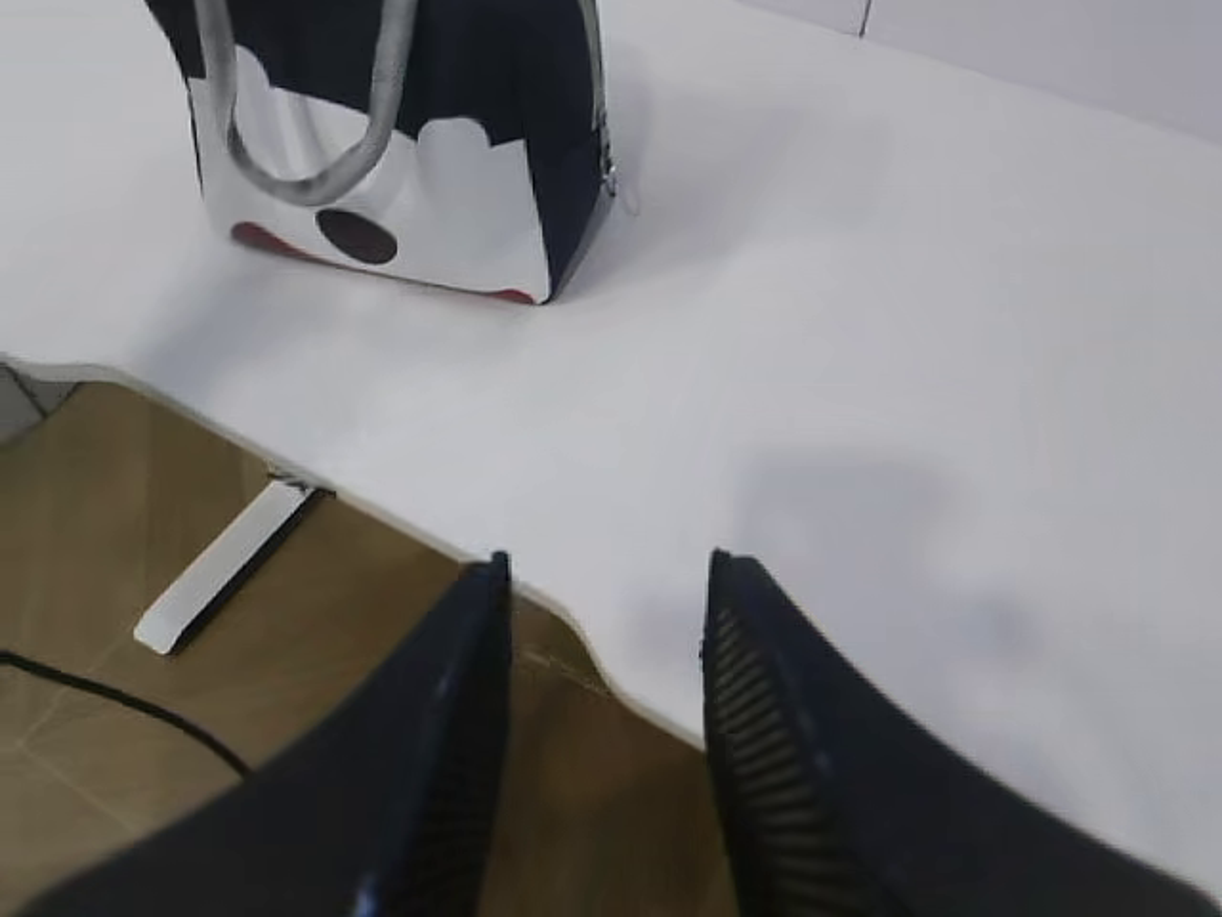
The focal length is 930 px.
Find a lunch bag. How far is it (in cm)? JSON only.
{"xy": [411, 144], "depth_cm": 50.1}
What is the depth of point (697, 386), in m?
0.55
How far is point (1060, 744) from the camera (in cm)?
42.8
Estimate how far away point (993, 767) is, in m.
0.42
